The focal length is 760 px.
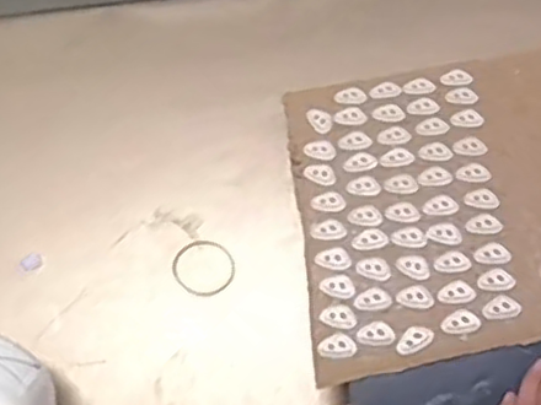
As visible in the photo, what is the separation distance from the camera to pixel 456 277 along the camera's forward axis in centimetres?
52.2

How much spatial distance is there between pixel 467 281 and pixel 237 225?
189 millimetres

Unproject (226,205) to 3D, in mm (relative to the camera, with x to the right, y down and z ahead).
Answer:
(-29, 1, 629)

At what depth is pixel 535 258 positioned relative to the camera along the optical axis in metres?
0.516

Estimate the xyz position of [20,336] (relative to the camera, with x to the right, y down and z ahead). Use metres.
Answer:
(-0.166, 0.093, 0.615)

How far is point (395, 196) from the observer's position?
1.854 ft

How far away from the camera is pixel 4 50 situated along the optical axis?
733 millimetres

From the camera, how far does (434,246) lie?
1.765ft

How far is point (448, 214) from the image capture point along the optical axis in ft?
1.794

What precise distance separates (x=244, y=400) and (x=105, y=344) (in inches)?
4.31

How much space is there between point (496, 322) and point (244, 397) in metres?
0.179

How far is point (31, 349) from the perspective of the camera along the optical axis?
0.608 metres

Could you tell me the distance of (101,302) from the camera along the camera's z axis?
0.612 meters

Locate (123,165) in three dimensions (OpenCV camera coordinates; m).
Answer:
(-0.111, -0.032, 0.669)

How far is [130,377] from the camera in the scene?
0.579 m
